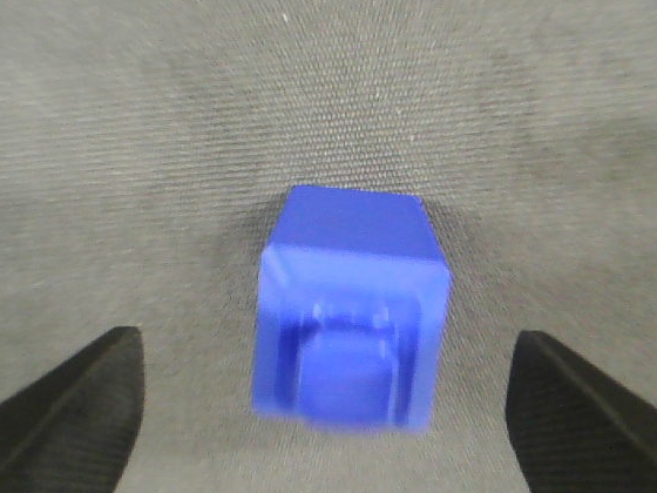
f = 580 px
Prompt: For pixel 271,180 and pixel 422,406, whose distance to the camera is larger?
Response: pixel 271,180

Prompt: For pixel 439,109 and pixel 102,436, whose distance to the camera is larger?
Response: pixel 439,109

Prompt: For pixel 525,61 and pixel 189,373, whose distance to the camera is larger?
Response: pixel 189,373

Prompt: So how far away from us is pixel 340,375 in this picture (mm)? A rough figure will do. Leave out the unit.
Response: 121

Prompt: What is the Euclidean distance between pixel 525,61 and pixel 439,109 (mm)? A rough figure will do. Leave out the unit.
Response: 30

